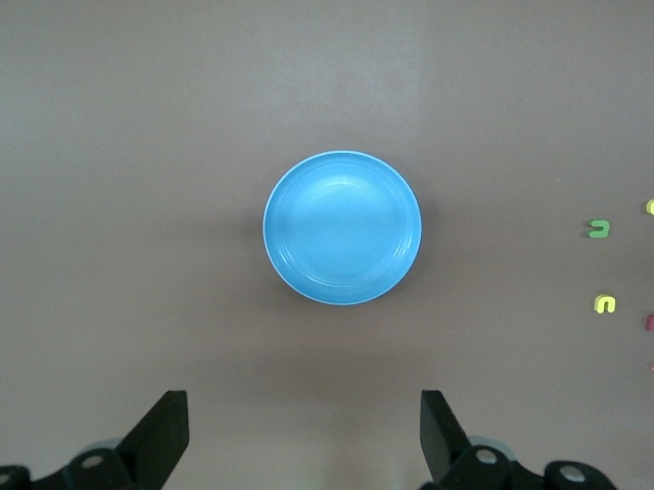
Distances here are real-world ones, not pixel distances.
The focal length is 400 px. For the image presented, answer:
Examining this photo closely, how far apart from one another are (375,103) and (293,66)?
0.106m

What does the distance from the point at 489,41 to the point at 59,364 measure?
720 mm

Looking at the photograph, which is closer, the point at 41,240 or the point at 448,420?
the point at 448,420

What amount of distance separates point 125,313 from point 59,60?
0.327 meters

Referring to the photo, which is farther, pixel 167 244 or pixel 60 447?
pixel 60 447

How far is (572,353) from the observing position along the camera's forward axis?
562mm

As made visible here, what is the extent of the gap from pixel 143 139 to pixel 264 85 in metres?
0.165

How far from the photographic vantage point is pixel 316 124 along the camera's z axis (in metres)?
0.483

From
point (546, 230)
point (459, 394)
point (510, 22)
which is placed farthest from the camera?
point (459, 394)

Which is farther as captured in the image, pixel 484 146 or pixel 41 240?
pixel 41 240

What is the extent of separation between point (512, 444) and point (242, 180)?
56.0 cm

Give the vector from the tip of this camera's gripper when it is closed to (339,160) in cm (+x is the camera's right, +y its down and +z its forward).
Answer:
(2.2, -17.0, 31.7)

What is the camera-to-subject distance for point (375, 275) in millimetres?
520

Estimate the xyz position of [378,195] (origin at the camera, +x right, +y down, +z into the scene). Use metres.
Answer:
(0.061, -0.068, 0.498)

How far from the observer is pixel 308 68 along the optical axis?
467 mm

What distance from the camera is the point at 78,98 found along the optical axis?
476 mm

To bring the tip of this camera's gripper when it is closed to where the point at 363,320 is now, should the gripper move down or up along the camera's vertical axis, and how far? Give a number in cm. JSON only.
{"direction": "down", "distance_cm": 3.6}

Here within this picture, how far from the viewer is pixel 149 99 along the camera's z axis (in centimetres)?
47.6

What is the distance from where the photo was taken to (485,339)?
0.557m

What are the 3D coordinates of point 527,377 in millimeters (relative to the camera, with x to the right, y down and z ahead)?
(288, 186, 572)

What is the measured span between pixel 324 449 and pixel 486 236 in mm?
400

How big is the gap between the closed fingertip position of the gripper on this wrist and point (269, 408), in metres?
0.465

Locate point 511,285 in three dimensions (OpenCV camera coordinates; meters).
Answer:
(0.246, 0.049, 0.536)

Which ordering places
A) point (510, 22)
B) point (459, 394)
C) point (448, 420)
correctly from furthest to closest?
1. point (459, 394)
2. point (510, 22)
3. point (448, 420)

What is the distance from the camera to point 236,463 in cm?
61.5

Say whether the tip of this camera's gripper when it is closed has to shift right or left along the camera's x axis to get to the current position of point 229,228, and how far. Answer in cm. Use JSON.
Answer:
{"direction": "left", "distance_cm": 12.1}

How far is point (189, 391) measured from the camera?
1.905 feet
